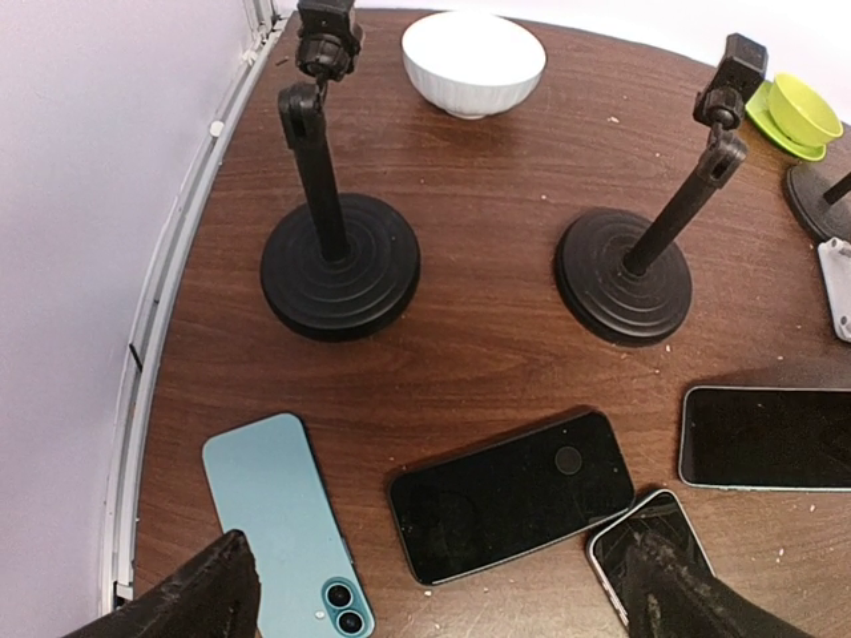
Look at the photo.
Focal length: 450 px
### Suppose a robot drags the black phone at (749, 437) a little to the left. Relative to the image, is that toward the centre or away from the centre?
Toward the centre.

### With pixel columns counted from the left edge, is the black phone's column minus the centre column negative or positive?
Positive.

